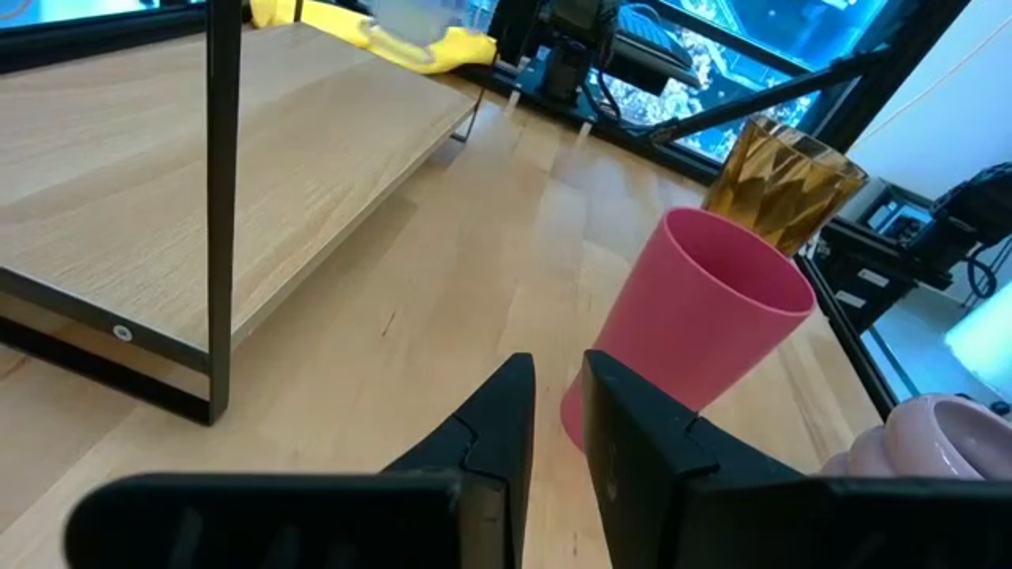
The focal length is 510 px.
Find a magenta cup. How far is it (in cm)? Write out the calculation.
Position in the image: (715, 301)
Edges: (635, 266), (769, 352)
Apparent size = sqrt((769 - 635)^2 + (352 - 266)^2) = 159 px
Physical size ≈ 6.8 cm
Distance from the camera = focal length * physical size / apparent size = 510 * 6.8 / 159 = 21.8 cm
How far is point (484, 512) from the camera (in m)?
0.044
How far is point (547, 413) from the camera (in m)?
0.302
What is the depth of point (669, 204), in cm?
63.5
